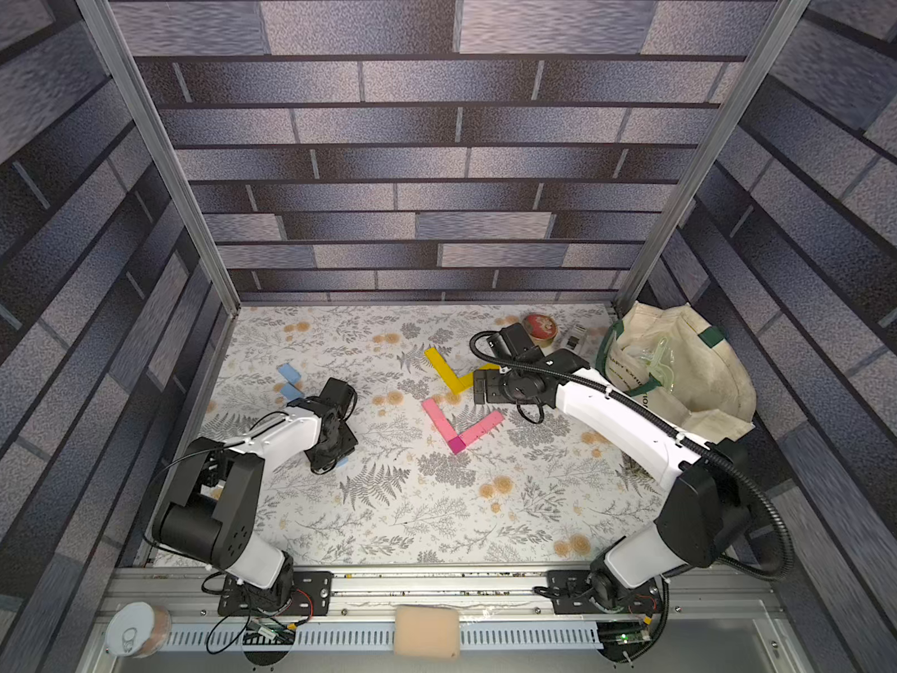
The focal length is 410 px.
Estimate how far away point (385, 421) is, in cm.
98.9
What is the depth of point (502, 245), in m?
1.13
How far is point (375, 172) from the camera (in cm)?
95.9
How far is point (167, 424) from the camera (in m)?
0.95
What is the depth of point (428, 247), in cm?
112.7
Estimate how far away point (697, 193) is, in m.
0.96
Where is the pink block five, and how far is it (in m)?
(434, 411), 1.004 m
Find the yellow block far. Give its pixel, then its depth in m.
(437, 360), 1.097 m
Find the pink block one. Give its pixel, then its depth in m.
(489, 422), 0.980 m
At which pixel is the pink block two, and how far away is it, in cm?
(473, 433), 96.1 cm
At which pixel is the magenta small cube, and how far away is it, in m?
(457, 444), 0.942 m
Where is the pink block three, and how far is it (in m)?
(444, 425), 0.971 m
